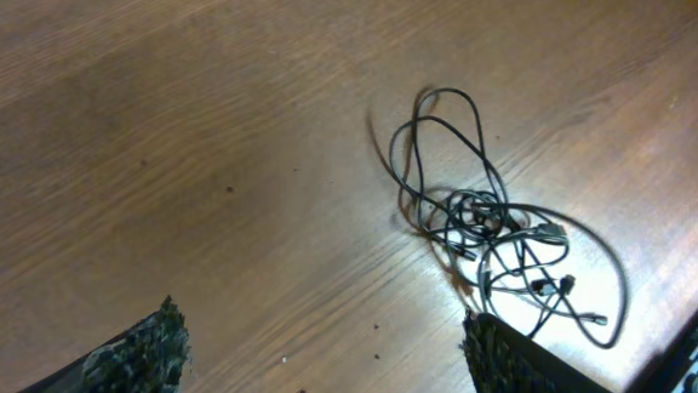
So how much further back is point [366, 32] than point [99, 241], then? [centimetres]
approximately 8.0 cm
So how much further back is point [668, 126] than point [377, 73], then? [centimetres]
approximately 15.9 cm
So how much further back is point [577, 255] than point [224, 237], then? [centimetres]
approximately 14.7 cm
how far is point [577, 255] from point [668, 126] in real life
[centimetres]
approximately 22.6 cm
